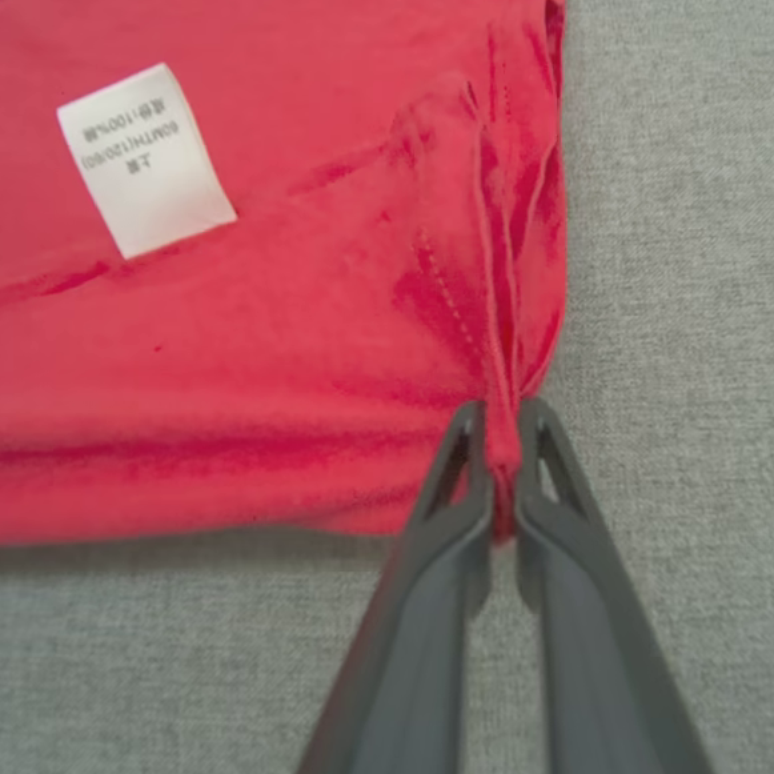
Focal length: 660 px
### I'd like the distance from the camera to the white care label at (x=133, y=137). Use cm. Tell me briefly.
From the viewpoint of this photo, the white care label at (x=133, y=137) is 14 cm away.

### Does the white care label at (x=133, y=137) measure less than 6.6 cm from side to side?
Yes.

